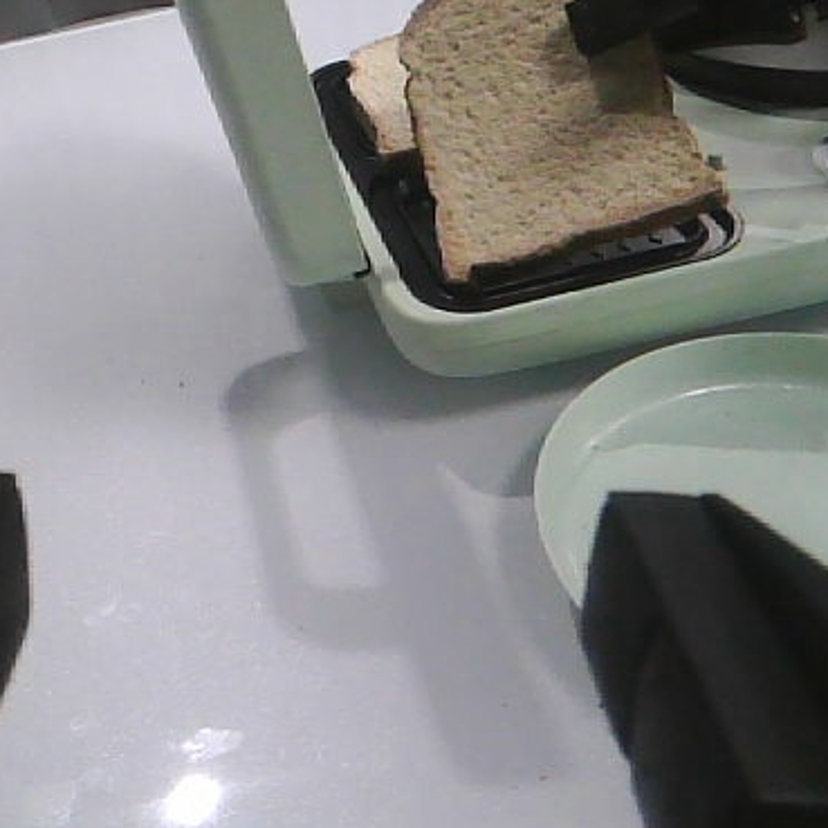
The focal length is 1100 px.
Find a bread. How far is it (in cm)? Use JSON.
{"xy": [555, 149], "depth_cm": 43.7}
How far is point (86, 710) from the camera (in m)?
0.370
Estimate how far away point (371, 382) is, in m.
0.483
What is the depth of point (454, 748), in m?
0.341
